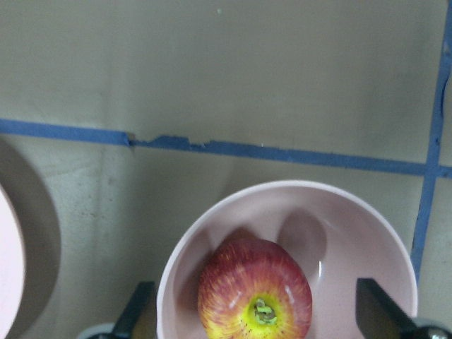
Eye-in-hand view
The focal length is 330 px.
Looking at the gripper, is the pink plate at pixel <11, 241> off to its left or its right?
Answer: left
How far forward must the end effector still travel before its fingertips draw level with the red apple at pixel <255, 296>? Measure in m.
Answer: 0.022
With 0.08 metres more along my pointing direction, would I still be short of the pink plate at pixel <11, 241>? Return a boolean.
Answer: False
